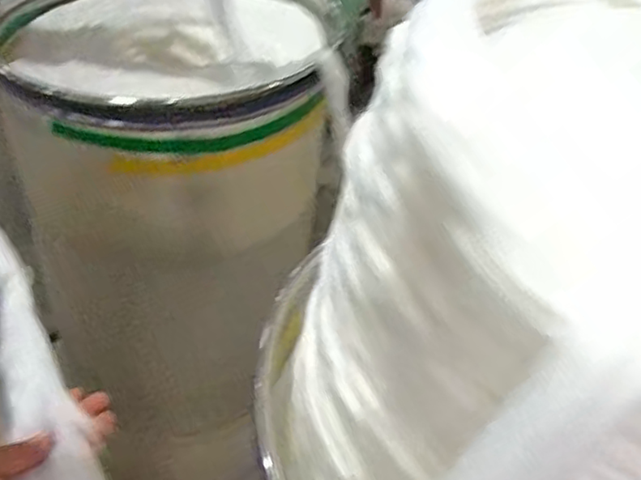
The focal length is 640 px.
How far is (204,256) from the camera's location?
938mm

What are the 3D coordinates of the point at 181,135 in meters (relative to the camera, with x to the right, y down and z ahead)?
(-0.170, -0.127, 0.770)

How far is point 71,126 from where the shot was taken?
30.09 inches

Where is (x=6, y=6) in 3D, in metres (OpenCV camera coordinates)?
(-0.514, -0.382, 0.997)

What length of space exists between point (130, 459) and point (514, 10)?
1.048m

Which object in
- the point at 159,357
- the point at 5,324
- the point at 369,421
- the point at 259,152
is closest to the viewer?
the point at 369,421

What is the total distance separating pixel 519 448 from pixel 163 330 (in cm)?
86.1

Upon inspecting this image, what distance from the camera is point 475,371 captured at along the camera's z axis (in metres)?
0.280

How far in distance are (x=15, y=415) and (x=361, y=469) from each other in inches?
9.53

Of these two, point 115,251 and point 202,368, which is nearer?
point 115,251

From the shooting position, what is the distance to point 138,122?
0.747 meters

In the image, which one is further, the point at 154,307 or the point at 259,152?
the point at 154,307

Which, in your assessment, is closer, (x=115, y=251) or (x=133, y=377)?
(x=115, y=251)

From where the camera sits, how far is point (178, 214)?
0.861m

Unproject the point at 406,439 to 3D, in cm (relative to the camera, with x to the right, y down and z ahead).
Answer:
(4.3, 10.2, 33.9)

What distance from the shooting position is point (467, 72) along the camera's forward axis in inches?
11.23

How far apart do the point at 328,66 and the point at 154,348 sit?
0.529 m

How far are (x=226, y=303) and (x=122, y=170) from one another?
301 millimetres

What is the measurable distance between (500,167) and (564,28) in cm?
19.8

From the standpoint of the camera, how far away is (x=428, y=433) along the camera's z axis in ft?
1.054

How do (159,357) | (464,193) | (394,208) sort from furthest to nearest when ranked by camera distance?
(159,357) > (394,208) > (464,193)

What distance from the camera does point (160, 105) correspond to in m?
0.735

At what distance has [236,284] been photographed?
0.993 m
